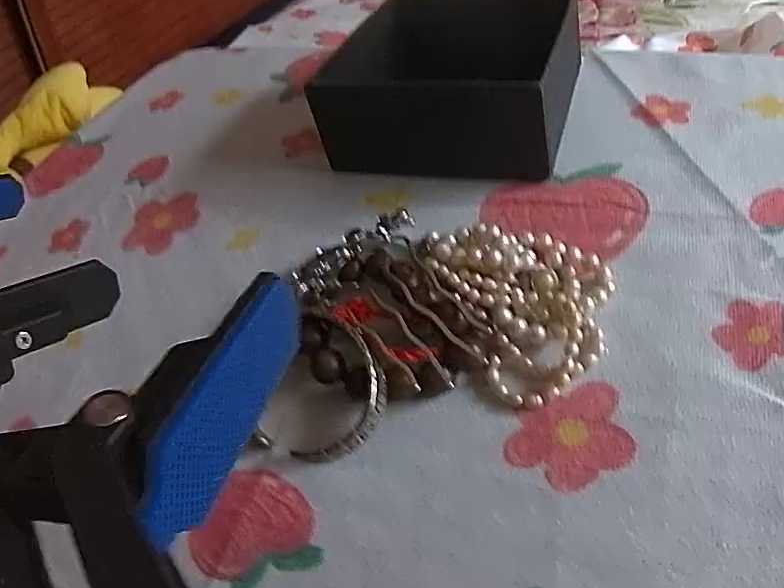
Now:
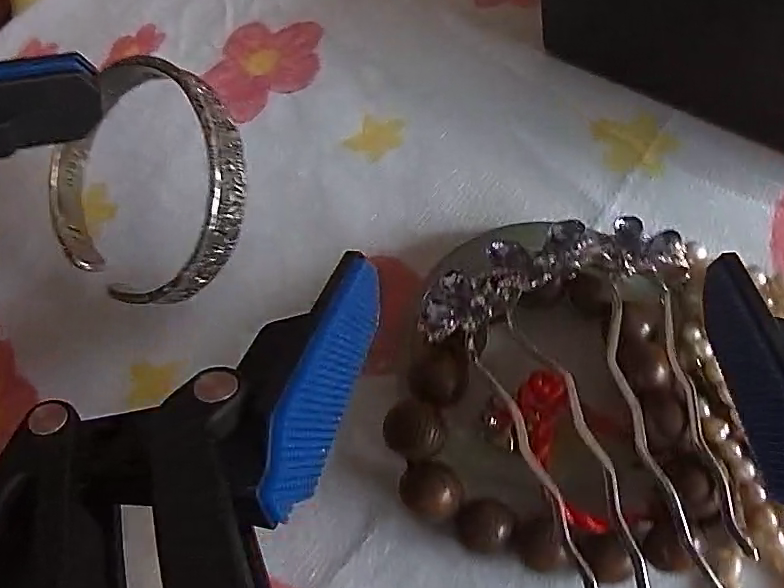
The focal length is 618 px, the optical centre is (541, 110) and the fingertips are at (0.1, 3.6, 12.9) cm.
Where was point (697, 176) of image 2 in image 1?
[432, 206]
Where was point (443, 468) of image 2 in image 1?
[324, 353]
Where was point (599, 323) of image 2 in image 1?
[383, 278]
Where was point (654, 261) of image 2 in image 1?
[401, 237]
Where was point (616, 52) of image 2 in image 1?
[369, 155]
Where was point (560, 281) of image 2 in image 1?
[357, 263]
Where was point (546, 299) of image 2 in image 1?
[354, 275]
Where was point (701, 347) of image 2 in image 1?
[442, 268]
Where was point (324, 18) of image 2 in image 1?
[195, 188]
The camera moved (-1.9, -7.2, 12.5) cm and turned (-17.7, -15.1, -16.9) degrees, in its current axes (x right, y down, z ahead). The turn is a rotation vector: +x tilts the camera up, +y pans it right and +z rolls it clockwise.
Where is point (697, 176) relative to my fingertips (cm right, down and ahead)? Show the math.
In image 1: (432, 206)
Lens distortion: small
Without the rotation = (432, 206) rotated by (17.7, 15.1, 16.9) degrees = (600, 4)
Parallax in y = 4 - 176 = -172 px
Pixels from centre = 4 - 110 = -106 px
Depth = (focal length * move down - pixels from centre * move ahead) / parallax = (618 * (-7.2) - (-106) * 12.5) / (-172) = (-4449.6 - (-1325)) / (-172) = -3124.6 / (-172) = 18.2 cm
Right of the camera = (x - centre x) * depth / focal length = (697 - 541) * 18.2 / 618 = 4.6 cm
Down from the camera = (y - centre y) * depth / focal length = (176 - 110) * 18.2 / 618 = 1.9 cm
Offset = (right, down, depth) - fingertips = (4.6, 1.9, 18.2) - (0.1, 3.6, 12.9) = (4.5, -1.7, 5.3) cm
Between the fingers? no
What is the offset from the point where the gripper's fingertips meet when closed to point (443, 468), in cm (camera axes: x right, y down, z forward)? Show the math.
In image 1: (324, 353)
Lens distortion: large, but it mostly cancels out here
Without the rotation = (324, 353) rotated by (17.7, 15.1, 16.9) degrees = (474, 103)
Parallax in y = 103 - 468 = -365 px
Pixels from centre = 103 - 110 = -7 px
Depth = (focal length * move down - pixels from centre * move ahead) / parallax = (618 * (-7.2) - (-7) * 12.5) / (-365) = (-4449.6 - (-87.5)) / (-365) = -4362.1 / (-365) = 12.0 cm
Right of the camera ~ -2.2 cm
Down from the camera ~ 8.0 cm
Offset = (right, down, depth) - fingertips = (-2.2, 8.0, 12.0) - (0.1, 3.6, 12.9) = (-2.3, 4.4, -0.9) cm
Between the fingers? no
